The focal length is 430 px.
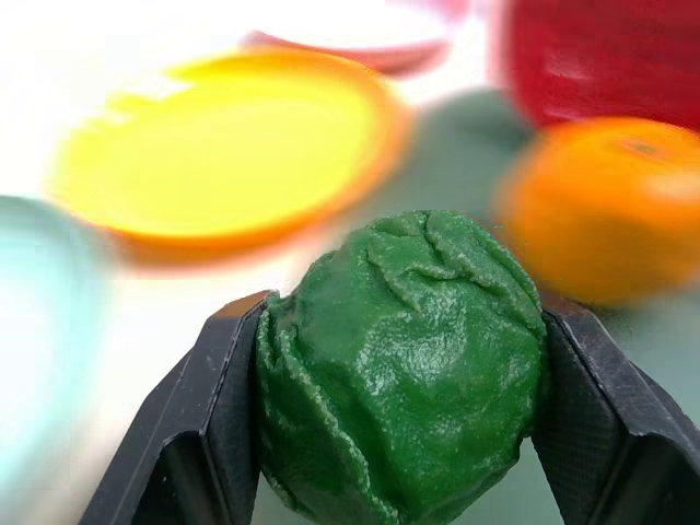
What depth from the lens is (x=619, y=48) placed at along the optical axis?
204 millimetres

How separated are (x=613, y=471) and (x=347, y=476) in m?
0.04

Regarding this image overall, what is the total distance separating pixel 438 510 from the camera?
65mm

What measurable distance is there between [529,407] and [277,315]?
0.05 meters

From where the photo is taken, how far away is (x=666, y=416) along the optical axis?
0.06m

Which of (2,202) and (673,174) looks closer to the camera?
(673,174)

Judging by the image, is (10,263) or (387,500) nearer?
(387,500)

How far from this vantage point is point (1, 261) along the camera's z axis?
199mm

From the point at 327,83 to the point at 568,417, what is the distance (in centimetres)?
28.3

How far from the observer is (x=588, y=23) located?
20.9cm

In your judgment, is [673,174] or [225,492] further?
[673,174]

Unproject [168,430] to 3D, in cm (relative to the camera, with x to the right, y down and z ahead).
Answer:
(-2.6, 2.4, 6.0)

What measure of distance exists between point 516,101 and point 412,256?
0.20 meters

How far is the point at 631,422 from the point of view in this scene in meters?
0.06

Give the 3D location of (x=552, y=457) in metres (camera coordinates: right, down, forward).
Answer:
(0.037, 0.036, 0.078)

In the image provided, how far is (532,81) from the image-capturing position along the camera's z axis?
0.750 feet

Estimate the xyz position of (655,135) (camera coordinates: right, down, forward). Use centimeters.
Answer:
(10.7, -4.5, 14.9)

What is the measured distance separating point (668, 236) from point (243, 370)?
13.3 cm

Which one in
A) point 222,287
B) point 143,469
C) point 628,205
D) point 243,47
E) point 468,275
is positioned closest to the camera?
point 143,469

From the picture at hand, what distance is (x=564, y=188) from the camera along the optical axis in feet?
0.47

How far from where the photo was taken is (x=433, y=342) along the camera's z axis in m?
0.07

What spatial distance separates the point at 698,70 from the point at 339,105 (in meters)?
0.19

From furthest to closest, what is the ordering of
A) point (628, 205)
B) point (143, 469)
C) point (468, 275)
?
point (628, 205), point (468, 275), point (143, 469)
